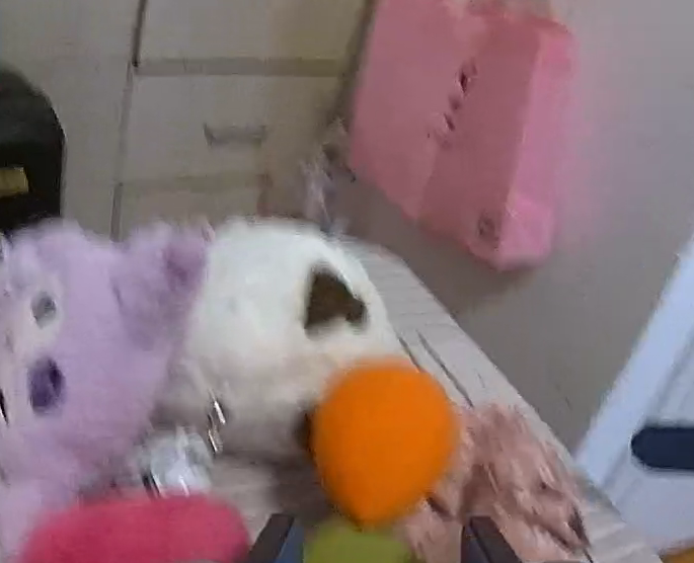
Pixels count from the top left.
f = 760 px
lens-to-spot at pixel (442,396) distance	205 mm
the spot at pixel (112,240) z-depth	1119 mm
depth margin the spot at pixel (514,377) over the spot at pixel (628,560)	648 mm
spatial distance the spot at pixel (514,377) to the spot at pixel (359,167)	338 mm
